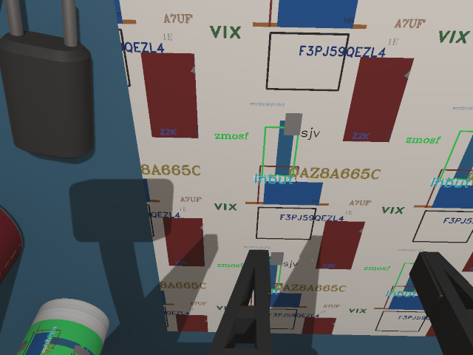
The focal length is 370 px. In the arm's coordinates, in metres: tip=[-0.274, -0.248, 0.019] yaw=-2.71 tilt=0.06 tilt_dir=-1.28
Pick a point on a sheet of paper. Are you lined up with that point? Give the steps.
Sheet of paper: pixel (303, 153)
Going straight down, the gripper lands at: (309, 153)
Offset right in the image ≈ -0.003 m
Offset up in the image ≈ 0.000 m
Image right, in the arm's axes = (cos(yaw), sin(yaw)) = (cos(-2.71), sin(-2.71)) = (-0.908, -0.418)
Image up, in the arm's axes = (-sin(yaw), cos(yaw)) = (0.418, -0.908)
Move = offset right × image right + offset up × image up = -0.003 × (-0.908, -0.418) + 0.000 × (0.418, -0.908) = (0.003, 0.001) m
Target = tip + move = (-0.274, -0.248) + (0.003, 0.001) = (-0.271, -0.247) m
Distance to move = √(0.003² + 0.001²) = 0.003 m
Lined up (within 0.02 m)? 0.003 < 0.02, so yes
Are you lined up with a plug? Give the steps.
Plug: pixel (47, 86)
Going straight down, the gripper lands at: (309, 153)
Offset right in the image ≈ -0.102 m
Offset up in the image ≈ 0.041 m
Image right, in the arm's axes = (cos(yaw), sin(yaw)) = (cos(-2.71), sin(-2.71)) = (-0.908, -0.418)
Image up, in the arm's axes = (-sin(yaw), cos(yaw)) = (0.418, -0.908)
Move = offset right × image right + offset up × image up = -0.102 × (-0.908, -0.418) + 0.041 × (0.418, -0.908) = (0.110, 0.005) m
Target = tip + move = (-0.274, -0.248) + (0.110, 0.005) = (-0.164, -0.243) m
Distance to move = √(0.110² + 0.005²) = 0.110 m
Lined up (within 0.02 m)? 0.110 ≥ 0.02, so no
